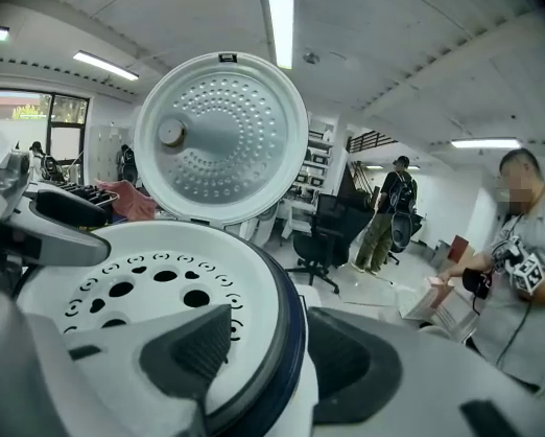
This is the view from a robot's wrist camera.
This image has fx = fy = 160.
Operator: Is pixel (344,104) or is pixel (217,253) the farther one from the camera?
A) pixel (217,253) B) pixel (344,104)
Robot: B)
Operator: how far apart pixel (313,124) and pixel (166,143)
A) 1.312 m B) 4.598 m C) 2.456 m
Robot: B)
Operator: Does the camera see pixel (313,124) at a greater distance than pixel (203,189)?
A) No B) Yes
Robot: B)
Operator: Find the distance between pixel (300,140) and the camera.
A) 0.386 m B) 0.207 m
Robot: B)
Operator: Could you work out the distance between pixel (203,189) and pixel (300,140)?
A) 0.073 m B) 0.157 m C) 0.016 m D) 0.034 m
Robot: B)
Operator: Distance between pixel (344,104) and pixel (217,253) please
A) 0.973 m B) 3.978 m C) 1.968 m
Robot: B)
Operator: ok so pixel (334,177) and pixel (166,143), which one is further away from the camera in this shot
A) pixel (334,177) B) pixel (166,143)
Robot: A)
